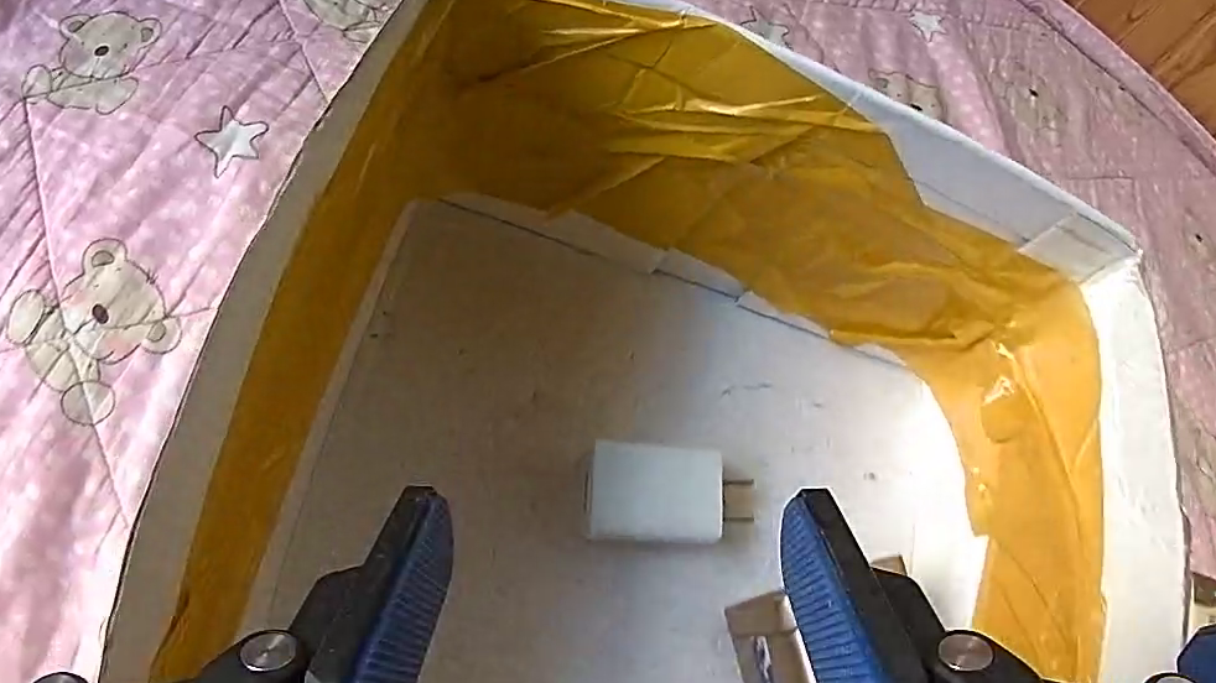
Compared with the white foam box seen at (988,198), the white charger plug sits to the left in the photo.
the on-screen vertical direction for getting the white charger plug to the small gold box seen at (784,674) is down
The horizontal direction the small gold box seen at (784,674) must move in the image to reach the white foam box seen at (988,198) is right.
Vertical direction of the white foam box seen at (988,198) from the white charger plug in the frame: up
